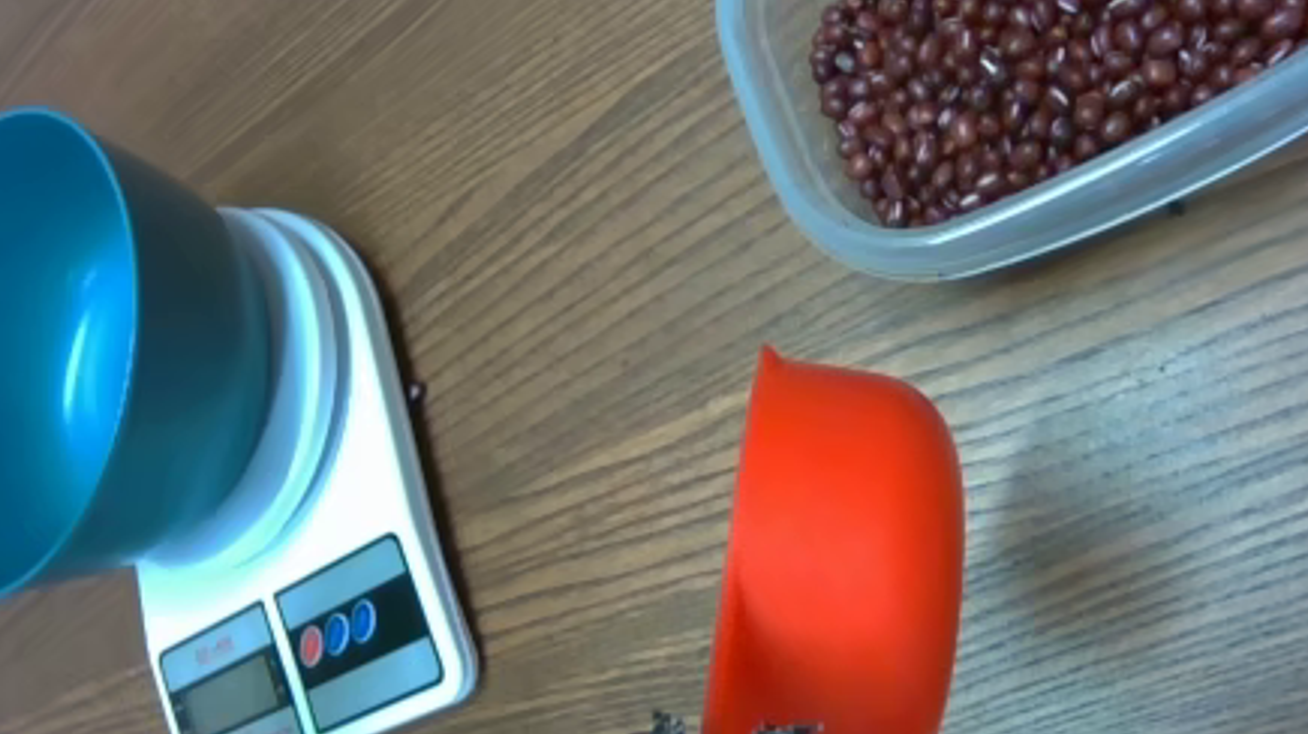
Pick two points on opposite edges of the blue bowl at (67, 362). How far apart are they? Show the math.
Real size ≈ 15.0 cm
Edges: (67, 118), (67, 576)
Size in the image = 576 − 118 = 458 px
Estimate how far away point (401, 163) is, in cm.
39.2
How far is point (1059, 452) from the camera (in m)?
0.26
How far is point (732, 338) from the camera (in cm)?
31.3
